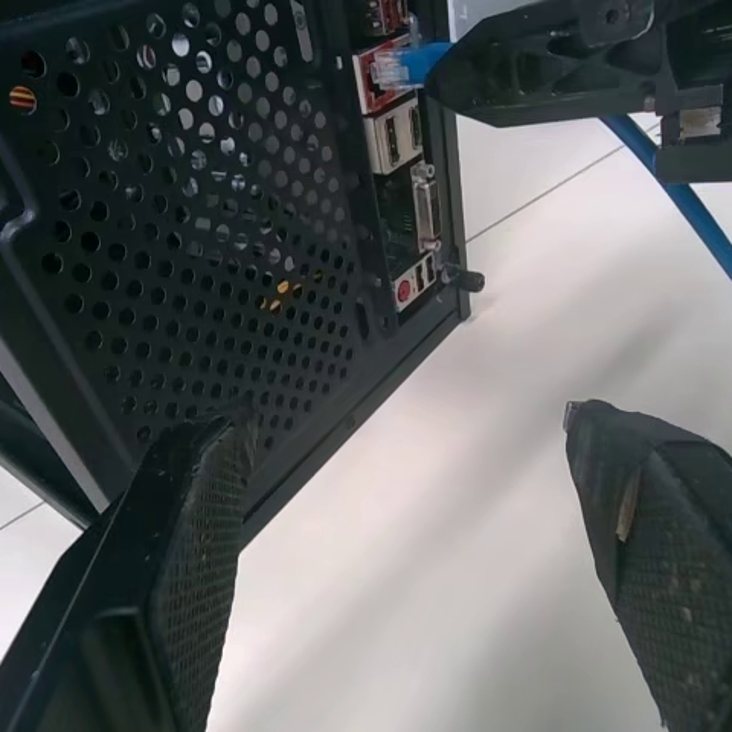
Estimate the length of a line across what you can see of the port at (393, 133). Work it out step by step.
Actual size ≈ 2.1 cm
Edges: (389, 108), (400, 167)
Size in the image = √((400 − 389)² + (167 − 108)²) = 60 px
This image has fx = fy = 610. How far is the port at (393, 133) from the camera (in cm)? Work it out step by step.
Depth = focal length × actual size / size in the image = 610 × 2.1 / 60 = 21.4 cm
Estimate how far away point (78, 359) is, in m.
0.146
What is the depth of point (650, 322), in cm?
26.7
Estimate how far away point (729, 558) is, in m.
0.061
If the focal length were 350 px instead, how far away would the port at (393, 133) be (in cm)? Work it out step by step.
Depth = focal length × actual size / size in the image = 350 × 2.1 / 60 = 12.2 cm
